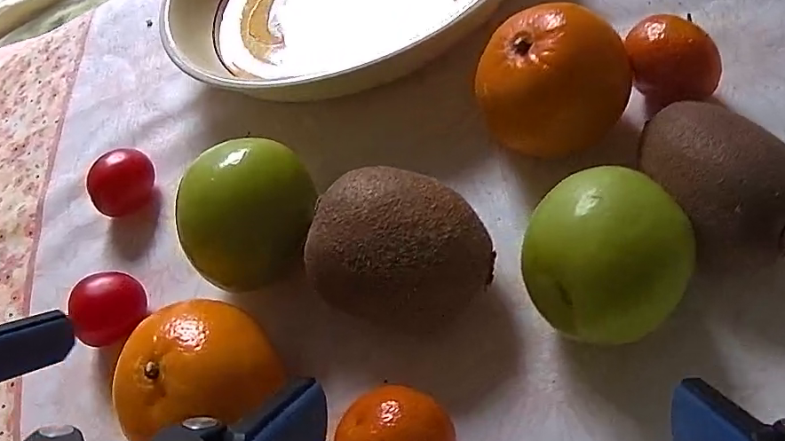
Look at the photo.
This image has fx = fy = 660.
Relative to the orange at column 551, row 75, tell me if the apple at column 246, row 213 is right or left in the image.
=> Left.
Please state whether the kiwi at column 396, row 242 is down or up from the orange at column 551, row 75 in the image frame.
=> Down.
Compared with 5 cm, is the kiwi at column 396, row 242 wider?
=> Yes.
